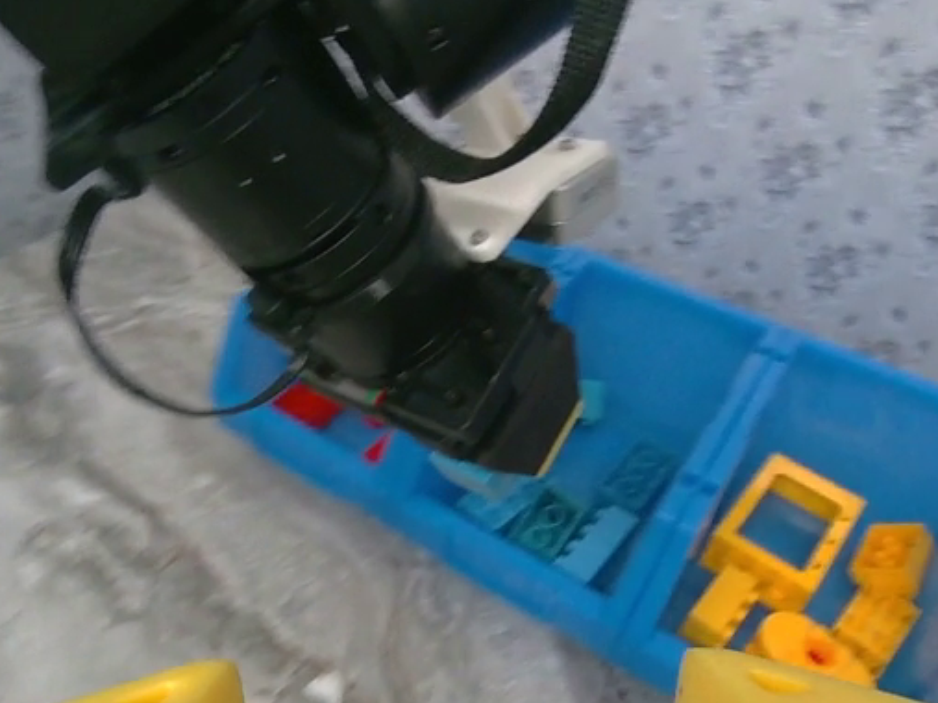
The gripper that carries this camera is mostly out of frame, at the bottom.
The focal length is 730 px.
the light blue lego at (600, 539) horizontal offset from tool tip: 9.0 centimeters to the right
forward TCP travel left to the light blue lego at (600, 539): 29.4 centimeters
